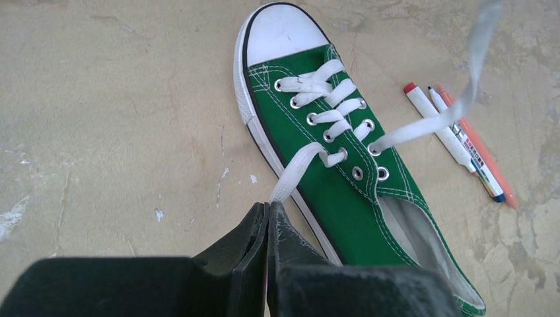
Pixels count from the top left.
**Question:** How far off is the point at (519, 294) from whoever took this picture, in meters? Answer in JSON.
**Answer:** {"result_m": 0.25}

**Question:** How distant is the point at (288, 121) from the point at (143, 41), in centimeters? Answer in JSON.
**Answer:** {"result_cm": 13}

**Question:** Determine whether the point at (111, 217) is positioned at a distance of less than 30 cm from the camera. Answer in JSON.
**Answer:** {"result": true}

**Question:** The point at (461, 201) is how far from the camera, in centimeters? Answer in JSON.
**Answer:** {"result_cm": 27}

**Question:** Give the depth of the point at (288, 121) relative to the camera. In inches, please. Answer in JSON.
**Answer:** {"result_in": 8}

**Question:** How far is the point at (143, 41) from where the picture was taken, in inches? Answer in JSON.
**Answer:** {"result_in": 9}

